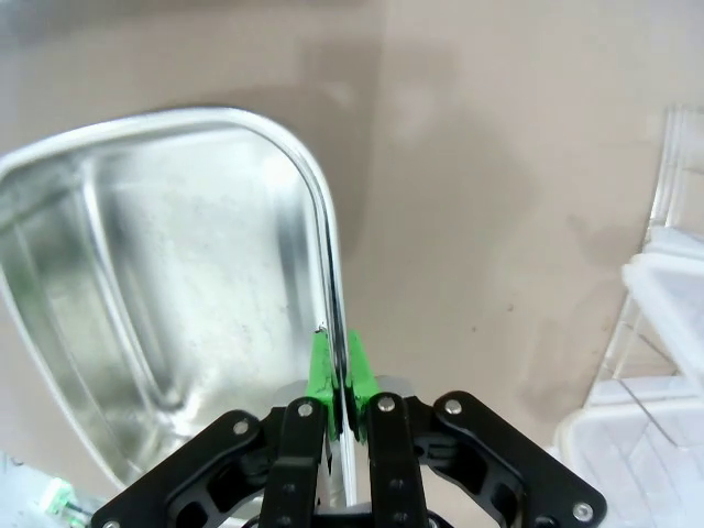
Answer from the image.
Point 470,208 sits 21.6 cm from the camera.
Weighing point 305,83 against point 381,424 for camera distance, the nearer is point 381,424.
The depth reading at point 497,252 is 22.5 cm.
